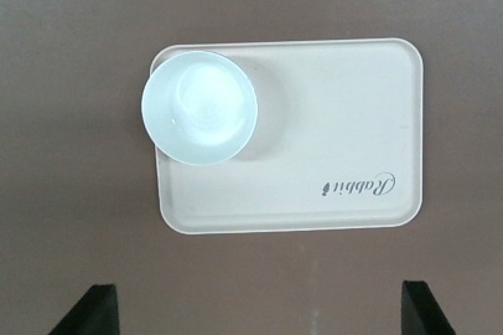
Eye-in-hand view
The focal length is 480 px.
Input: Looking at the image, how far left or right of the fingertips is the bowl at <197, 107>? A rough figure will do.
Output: For the bowl at <197, 107>: 4 inches to the left.
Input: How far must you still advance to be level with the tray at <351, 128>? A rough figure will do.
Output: Still 15 inches.
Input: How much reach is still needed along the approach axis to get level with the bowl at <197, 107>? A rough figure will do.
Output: Something like 15 inches.
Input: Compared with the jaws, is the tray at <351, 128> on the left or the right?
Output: right
